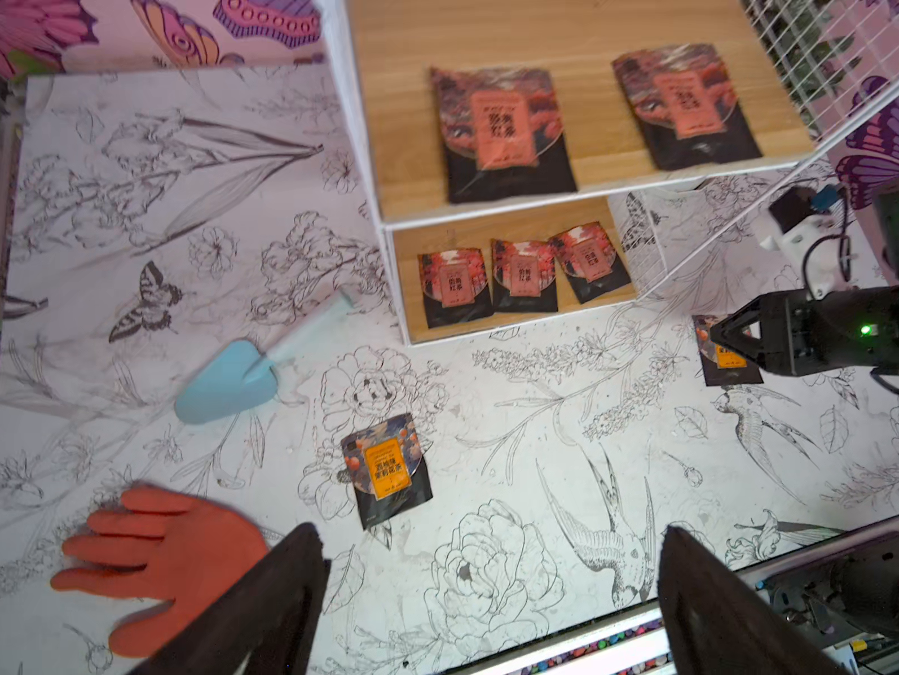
Q: If the gripper closed right now aiming at the whole blue trowel seen at (x=234, y=384), on which side of the whole blue trowel seen at (x=234, y=384), from the camera's view, would the gripper close, left or right?
A: right
Q: Ranked by vertical place in the image, with rank 1 nearest the top edge, which of the orange glove seen at (x=193, y=544) or the whole blue trowel seen at (x=234, y=384) has the higher-numbered rank?
A: the orange glove
Q: Ignoring the half of the frame that the whole blue trowel seen at (x=234, y=384) is missing from, which half remains to look at, right or left?
A: left
